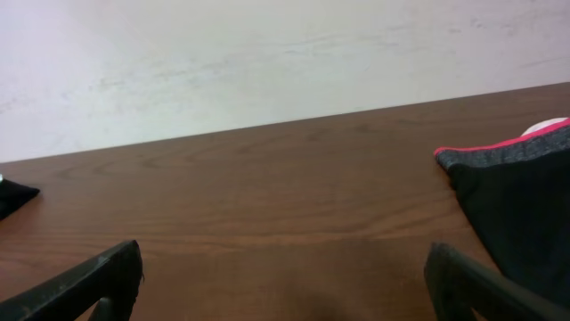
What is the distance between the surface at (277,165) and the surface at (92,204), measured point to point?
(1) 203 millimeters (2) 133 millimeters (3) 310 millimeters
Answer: 3
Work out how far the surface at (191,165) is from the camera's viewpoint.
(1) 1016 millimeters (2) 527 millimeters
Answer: 2
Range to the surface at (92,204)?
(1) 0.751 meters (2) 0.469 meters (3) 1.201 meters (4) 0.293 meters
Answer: 2
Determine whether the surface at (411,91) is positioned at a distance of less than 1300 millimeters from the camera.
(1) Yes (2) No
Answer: 1
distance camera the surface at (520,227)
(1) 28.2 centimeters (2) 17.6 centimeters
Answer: 1
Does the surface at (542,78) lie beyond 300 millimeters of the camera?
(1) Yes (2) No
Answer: 1
